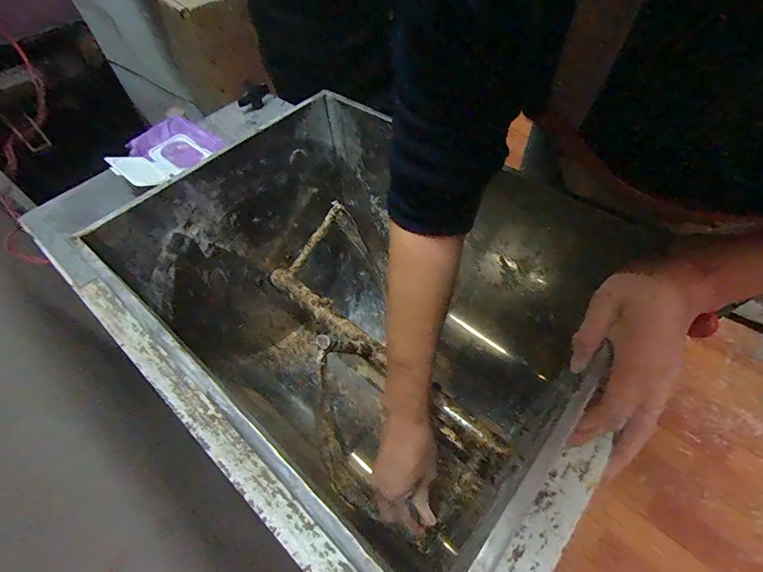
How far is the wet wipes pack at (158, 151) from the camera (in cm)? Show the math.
Edge pixels: (105, 161), (226, 144)
Actual size ≈ 17.2 cm
Apparent size = √((226 − 105)² + (161 − 144)²) = 122 px
Focal length ≈ 380 px
Depth = focal length × actual size / apparent size = 380 × 17.2 / 122 = 53.6 cm
